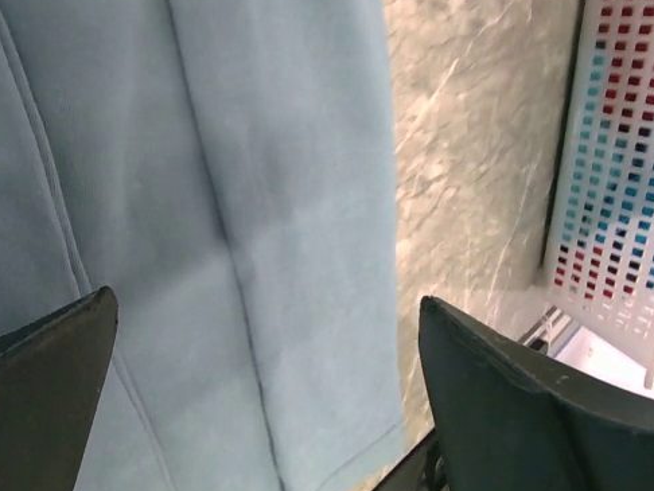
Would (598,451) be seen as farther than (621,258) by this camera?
No

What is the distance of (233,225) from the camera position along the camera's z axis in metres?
0.20

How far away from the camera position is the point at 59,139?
141mm

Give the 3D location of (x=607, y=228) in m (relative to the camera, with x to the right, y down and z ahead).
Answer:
(0.209, -0.013, 0.408)

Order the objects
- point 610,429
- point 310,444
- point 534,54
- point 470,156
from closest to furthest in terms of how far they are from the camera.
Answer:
point 610,429 < point 310,444 < point 470,156 < point 534,54

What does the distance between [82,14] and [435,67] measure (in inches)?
7.14

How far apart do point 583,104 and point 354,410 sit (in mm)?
274

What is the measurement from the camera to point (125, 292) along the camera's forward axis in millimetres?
170

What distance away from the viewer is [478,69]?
0.30 metres

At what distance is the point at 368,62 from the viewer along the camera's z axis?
229 millimetres

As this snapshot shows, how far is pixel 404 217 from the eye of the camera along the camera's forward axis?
11.27 inches

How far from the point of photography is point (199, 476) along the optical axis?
0.732ft

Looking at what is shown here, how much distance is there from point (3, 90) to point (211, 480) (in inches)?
7.09

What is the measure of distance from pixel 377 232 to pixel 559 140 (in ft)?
0.76

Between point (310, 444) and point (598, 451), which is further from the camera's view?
point (310, 444)

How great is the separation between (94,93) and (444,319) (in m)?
0.11

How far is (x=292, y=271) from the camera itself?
231 mm

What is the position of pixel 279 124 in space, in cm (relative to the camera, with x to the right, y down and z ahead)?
(-1.8, -4.6, 20.1)

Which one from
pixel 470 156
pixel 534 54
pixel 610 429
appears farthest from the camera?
pixel 534 54

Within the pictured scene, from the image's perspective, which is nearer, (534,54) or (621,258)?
(534,54)

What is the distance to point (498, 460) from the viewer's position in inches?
3.71

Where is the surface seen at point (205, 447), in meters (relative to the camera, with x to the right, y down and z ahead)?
(-0.052, 0.086, 0.221)

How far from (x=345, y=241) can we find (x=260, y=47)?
0.10 m
